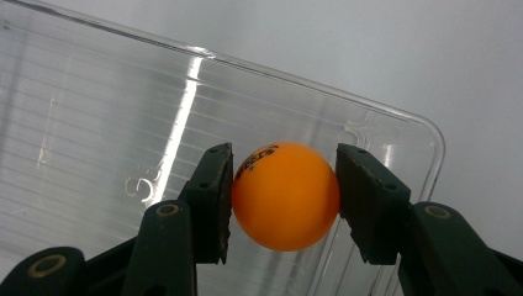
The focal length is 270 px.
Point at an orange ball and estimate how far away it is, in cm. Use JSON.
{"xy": [285, 190], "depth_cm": 7.4}
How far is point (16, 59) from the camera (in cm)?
17.6
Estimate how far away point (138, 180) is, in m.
0.18
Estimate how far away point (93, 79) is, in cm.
17.3
